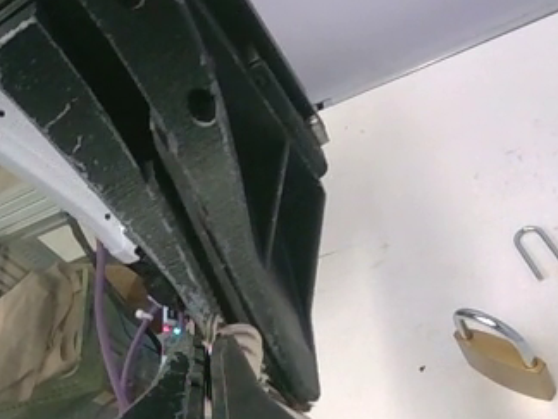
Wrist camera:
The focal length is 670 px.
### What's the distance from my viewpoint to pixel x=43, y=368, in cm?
99.7 centimeters

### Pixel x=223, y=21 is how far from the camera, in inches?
8.1 inches

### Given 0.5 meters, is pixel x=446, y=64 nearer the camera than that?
nope

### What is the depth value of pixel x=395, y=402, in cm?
54.1 centimeters

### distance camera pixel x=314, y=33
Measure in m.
0.822 meters

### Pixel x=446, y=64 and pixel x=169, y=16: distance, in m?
0.628 meters

